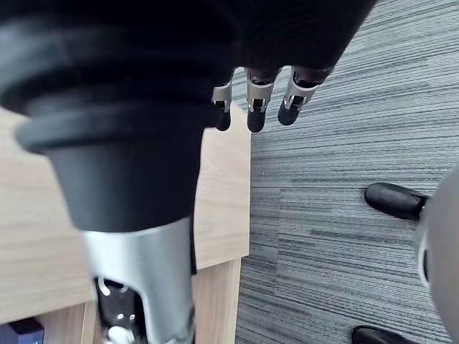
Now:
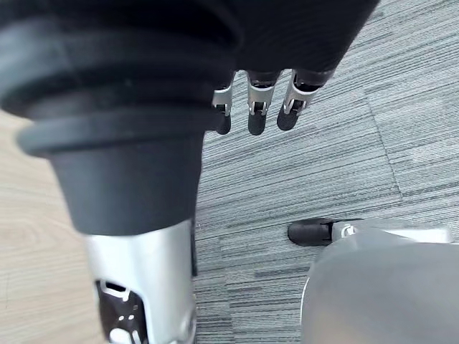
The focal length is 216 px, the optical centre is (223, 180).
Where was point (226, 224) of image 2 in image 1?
[292, 178]
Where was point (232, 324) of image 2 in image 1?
[277, 268]
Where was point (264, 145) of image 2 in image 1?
[357, 98]
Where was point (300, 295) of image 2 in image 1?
[355, 261]
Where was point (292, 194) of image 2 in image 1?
[378, 159]
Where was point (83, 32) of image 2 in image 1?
on the gripper
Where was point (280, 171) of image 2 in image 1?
[369, 131]
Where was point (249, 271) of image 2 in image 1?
[305, 226]
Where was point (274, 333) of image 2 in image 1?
[317, 287]
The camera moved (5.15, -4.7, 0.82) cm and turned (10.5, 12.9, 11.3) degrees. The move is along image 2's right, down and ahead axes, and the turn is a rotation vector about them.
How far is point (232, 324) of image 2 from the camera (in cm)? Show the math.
In image 1: (277, 268)
Lens distortion: small
Corrected for the turn = (277, 268) rotated by (-10.5, -12.9, -11.3) degrees = (251, 305)
Parallax in x = 251 - 232 = 19 px
Pixels from centre = 251 - 223 = 28 px
Depth = (focal length * move right - pixels from centre * move ahead) / parallax = (216 * 5.15 - 28 * 0.82) / 19 = (1112.4 - 22.96) / 19 = 1089.44 / 19 = 57.3 cm
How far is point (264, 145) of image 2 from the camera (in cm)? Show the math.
In image 1: (357, 98)
Lens distortion: small
Corrected for the turn = (357, 98) rotated by (-10.5, -12.9, -11.3) degrees = (280, 130)
Parallax in x = 280 - 264 = 16 px
Pixels from centre = 280 - 223 = 57 px
Depth = (focal length * move right - pixels from centre * move ahead) / parallax = (216 * 5.15 - 57 * 0.82) / 16 = (1112.4 - 46.74) / 16 = 1065.66 / 16 = 66.6 cm
